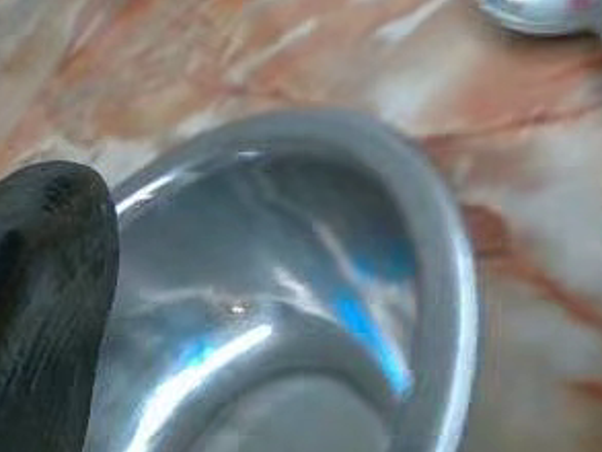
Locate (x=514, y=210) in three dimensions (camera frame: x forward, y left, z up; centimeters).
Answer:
(16.2, -4.2, 0.3)

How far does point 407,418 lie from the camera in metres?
0.104

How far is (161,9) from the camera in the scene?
1.234 feet

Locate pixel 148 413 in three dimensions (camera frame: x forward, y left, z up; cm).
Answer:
(17.6, 3.3, -4.0)

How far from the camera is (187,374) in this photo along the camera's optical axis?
0.175m

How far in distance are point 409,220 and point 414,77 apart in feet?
0.326

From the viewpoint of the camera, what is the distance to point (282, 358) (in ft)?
0.547

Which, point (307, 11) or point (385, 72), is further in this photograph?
point (307, 11)

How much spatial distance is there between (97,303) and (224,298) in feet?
0.258

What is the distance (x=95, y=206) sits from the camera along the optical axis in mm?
93

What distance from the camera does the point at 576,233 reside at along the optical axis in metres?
0.149

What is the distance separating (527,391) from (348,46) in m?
0.141

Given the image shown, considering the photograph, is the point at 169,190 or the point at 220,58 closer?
the point at 169,190

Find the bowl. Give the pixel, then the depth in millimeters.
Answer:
(266,418), 161 millimeters

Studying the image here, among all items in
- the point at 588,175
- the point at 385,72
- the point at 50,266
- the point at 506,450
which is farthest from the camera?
the point at 385,72

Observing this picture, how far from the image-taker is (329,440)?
149 millimetres

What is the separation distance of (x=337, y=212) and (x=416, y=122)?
0.060m

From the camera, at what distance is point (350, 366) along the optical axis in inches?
6.12
